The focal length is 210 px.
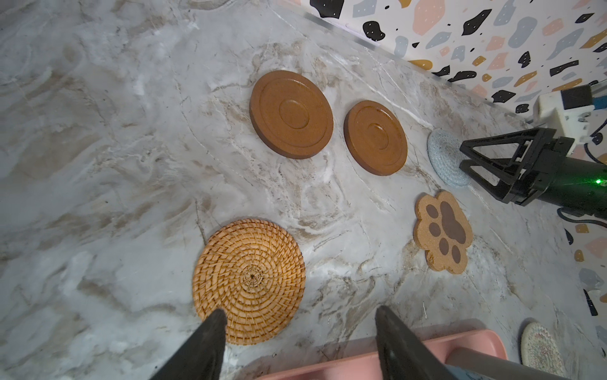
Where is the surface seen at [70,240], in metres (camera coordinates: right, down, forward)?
(-0.177, 0.030, 0.164)

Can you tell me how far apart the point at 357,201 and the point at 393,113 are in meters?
0.156

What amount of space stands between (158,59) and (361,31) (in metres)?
0.343

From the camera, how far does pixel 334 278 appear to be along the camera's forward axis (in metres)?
0.240

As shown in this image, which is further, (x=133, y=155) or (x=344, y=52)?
(x=344, y=52)

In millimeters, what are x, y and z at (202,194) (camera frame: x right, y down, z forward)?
(-95, -2, 208)

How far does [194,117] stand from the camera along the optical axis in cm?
22.3

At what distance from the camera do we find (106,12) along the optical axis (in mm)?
214

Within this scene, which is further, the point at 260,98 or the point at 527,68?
the point at 527,68

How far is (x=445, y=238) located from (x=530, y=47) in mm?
420

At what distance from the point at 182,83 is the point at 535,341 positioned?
24.27 inches

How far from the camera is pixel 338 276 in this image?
0.794 feet

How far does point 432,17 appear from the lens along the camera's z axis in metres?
0.370

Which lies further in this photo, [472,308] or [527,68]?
[527,68]

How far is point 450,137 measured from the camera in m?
0.392

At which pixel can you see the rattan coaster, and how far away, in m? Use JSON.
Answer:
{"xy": [249, 279], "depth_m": 0.202}

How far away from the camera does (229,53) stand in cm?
25.8

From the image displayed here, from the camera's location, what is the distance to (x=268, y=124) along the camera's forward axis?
0.245m
